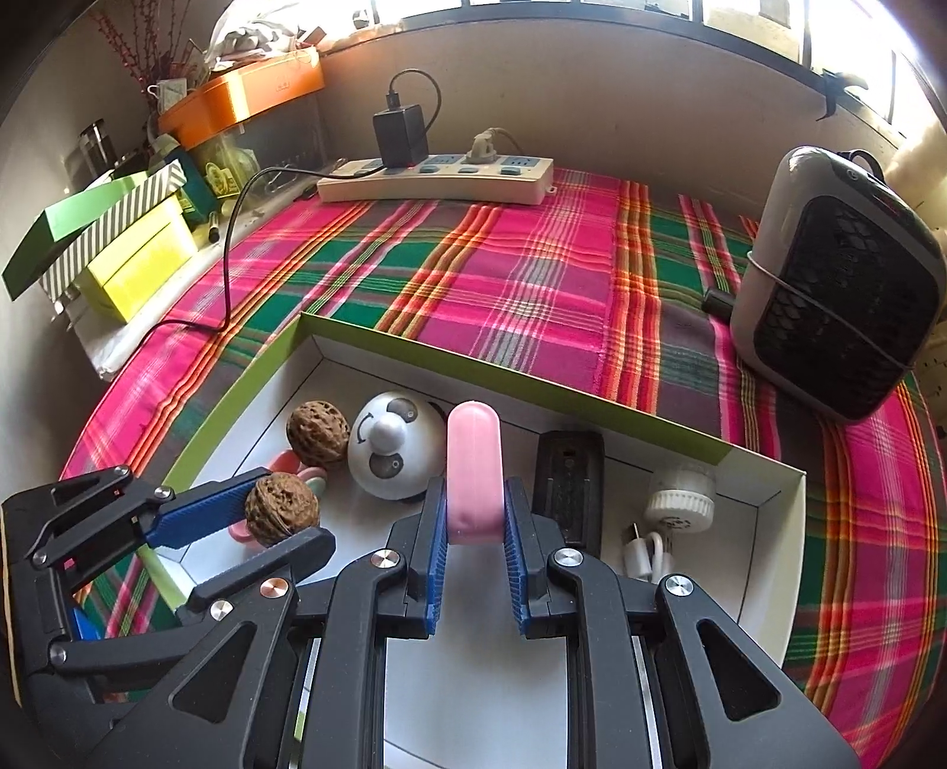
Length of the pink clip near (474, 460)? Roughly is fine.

I'd guess 47 mm.

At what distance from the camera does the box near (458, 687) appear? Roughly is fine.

98 mm or so.

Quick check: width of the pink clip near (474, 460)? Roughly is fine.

About 17 mm across.

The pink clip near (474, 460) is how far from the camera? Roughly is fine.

Maybe 113 mm.

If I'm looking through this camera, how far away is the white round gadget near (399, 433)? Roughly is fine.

The white round gadget near (399, 433) sits about 135 mm away.

